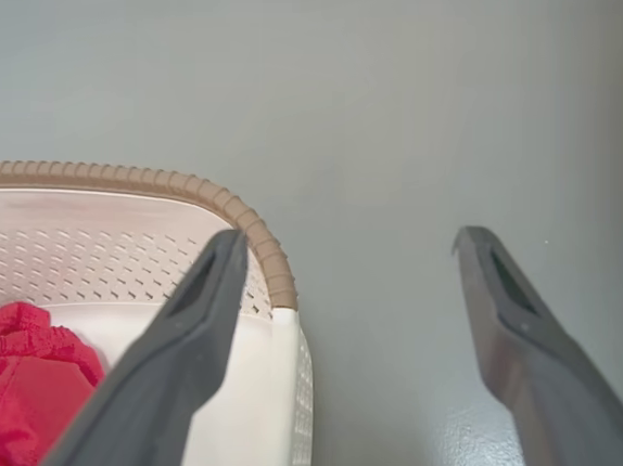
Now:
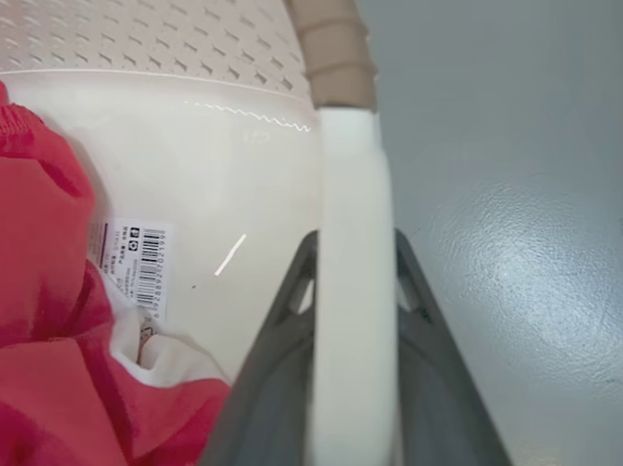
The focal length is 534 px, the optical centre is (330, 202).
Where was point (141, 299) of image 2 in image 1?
out of view
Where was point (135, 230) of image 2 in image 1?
out of view
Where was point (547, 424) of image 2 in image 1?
out of view
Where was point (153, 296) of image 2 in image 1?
out of view
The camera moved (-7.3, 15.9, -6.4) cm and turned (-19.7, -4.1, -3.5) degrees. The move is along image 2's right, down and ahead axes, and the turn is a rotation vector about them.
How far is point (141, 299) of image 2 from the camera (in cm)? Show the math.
In image 1: out of view, so can't triangulate
Estimated depth ~ 21.6 cm
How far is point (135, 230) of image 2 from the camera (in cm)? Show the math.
In image 1: out of view, so can't triangulate
Estimated depth ~ 22.0 cm
